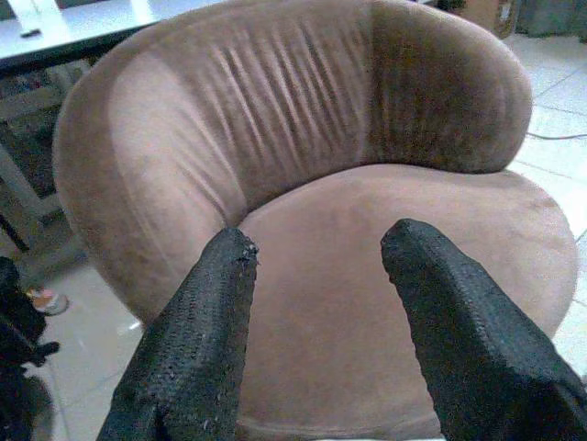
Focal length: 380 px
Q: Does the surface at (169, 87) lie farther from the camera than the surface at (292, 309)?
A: yep
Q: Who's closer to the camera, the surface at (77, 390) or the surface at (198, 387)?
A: Looks like the surface at (198, 387).
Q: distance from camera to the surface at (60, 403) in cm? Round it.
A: Close to 89 centimetres.
